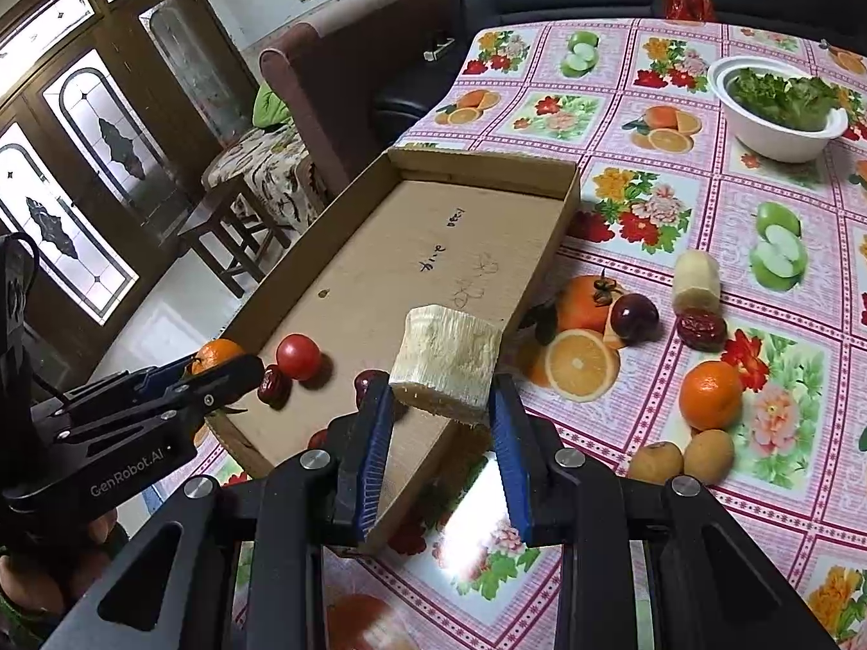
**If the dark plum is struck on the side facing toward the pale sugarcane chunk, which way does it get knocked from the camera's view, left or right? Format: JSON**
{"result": "right"}

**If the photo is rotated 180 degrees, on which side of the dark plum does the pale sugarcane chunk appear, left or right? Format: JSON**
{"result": "right"}

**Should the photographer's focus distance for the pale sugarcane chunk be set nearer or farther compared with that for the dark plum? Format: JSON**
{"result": "nearer"}

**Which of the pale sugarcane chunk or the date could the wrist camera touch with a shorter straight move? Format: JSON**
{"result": "the pale sugarcane chunk"}

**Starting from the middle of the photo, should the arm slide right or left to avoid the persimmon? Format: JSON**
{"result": "left"}

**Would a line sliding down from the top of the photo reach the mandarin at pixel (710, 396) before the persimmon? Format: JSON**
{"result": "no"}

